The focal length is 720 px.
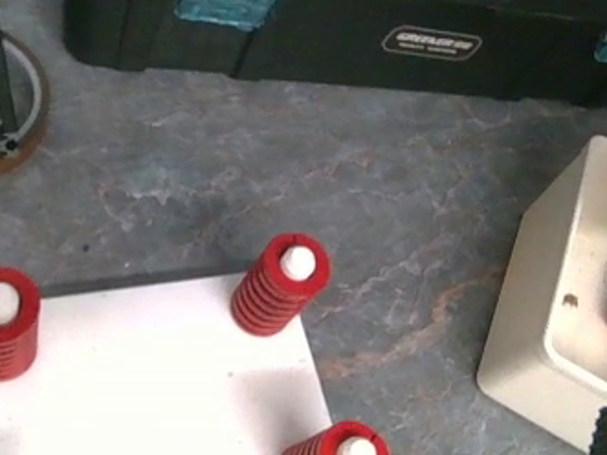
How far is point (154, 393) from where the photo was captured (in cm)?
31.1

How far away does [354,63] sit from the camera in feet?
1.404

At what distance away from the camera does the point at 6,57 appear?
345mm

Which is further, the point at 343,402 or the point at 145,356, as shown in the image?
the point at 343,402

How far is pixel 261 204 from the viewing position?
394mm

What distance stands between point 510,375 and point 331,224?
0.121m

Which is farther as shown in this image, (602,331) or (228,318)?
(602,331)

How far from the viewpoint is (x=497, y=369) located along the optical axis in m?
0.368

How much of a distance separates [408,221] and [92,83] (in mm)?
194

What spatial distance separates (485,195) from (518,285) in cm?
7.4

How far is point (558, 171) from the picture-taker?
1.586ft

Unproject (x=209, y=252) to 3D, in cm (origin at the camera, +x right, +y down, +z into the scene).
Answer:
(-4.5, 1.4, 37.0)

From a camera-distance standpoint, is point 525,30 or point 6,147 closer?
point 6,147

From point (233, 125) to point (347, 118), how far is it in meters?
0.074

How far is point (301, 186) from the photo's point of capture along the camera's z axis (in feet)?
1.344

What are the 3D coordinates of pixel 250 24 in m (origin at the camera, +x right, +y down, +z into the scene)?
(-0.024, -0.099, 0.360)

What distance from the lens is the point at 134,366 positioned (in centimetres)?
31.4

